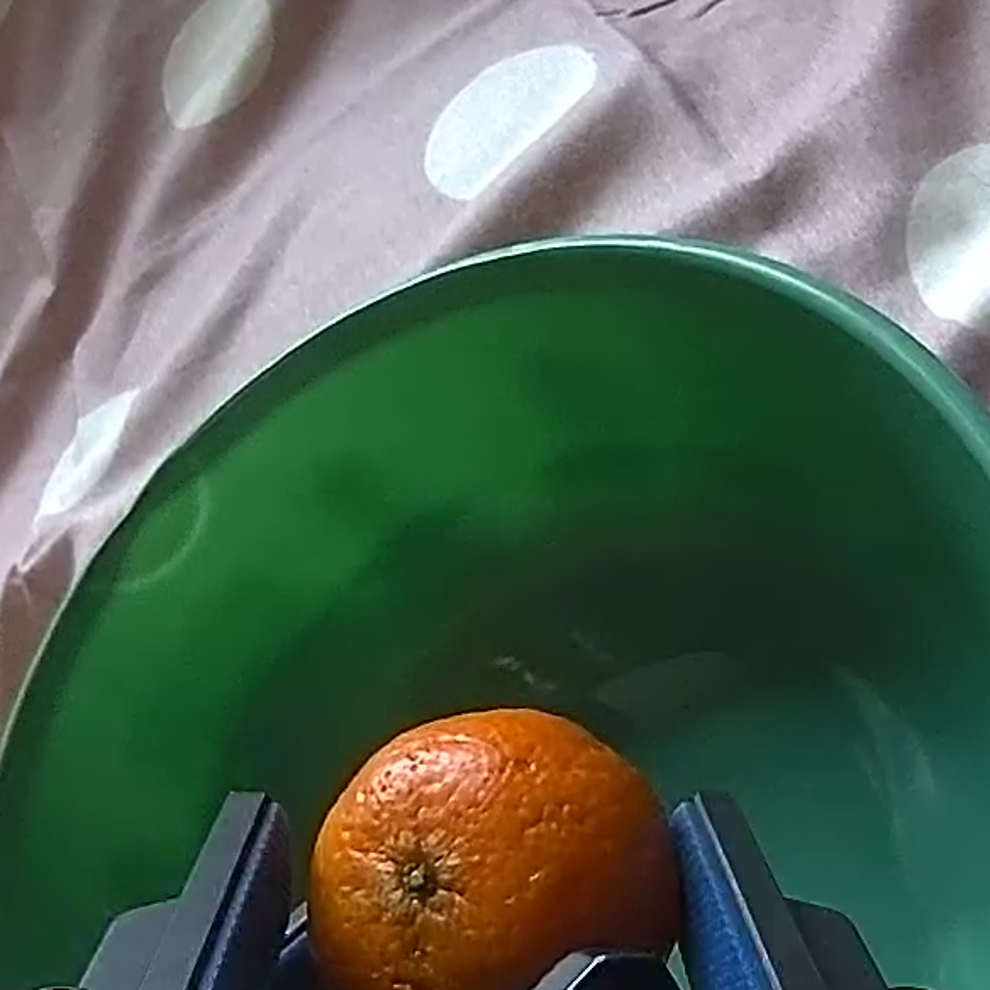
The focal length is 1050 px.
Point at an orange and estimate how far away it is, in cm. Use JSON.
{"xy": [487, 873], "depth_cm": 10.3}
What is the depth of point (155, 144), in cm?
43.5
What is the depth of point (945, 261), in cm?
22.0
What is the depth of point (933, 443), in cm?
12.7
